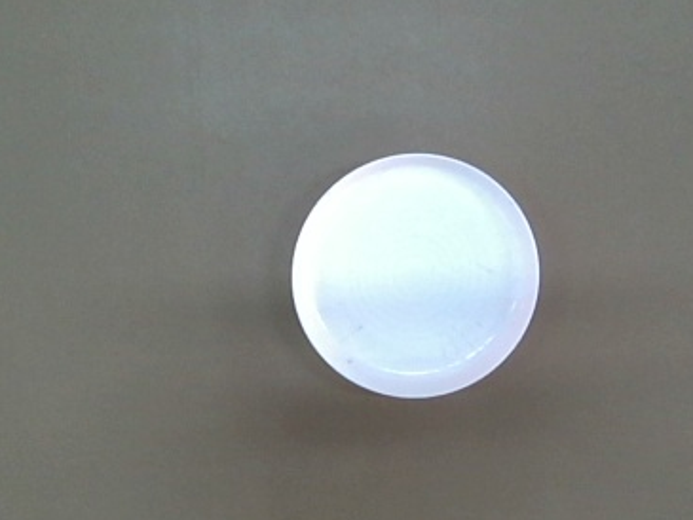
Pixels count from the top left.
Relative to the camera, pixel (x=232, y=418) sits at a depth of fifty-nine centimetres.
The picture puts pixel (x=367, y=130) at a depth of fifty-five centimetres.
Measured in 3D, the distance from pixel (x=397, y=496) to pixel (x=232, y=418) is fifteen centimetres.
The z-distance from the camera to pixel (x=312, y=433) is fifty-nine centimetres.
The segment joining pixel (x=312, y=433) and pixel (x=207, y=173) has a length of twenty-two centimetres.
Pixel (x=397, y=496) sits fifty-nine centimetres from the camera.
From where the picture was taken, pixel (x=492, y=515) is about fifty-nine centimetres away.
